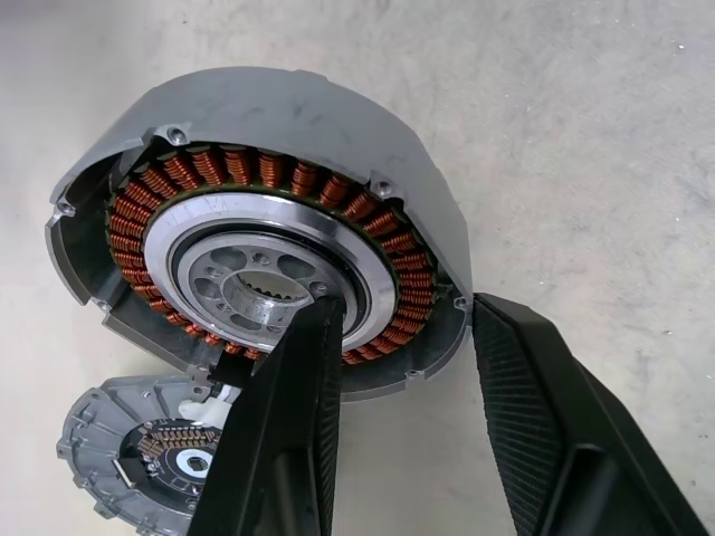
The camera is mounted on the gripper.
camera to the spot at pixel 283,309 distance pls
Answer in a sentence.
The camera sees the spot at pixel 283,309 at a depth of 116mm.

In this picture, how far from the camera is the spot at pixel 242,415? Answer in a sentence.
The estimated depth of the spot at pixel 242,415 from the camera is 66mm.

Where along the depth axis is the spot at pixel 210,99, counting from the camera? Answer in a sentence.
In camera coordinates, the spot at pixel 210,99 has a depth of 76mm.

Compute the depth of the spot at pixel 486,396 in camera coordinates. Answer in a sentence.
The camera's distance to the spot at pixel 486,396 comes out to 97mm.

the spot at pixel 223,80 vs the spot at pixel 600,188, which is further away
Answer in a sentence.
Measured from the camera, the farther of the spot at pixel 223,80 and the spot at pixel 600,188 is the spot at pixel 600,188.

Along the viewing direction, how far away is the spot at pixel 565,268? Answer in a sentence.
The camera is separated from the spot at pixel 565,268 by 113mm.

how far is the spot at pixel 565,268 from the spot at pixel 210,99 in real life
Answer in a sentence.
The direct distance between the spot at pixel 210,99 and the spot at pixel 565,268 works out to 93mm.

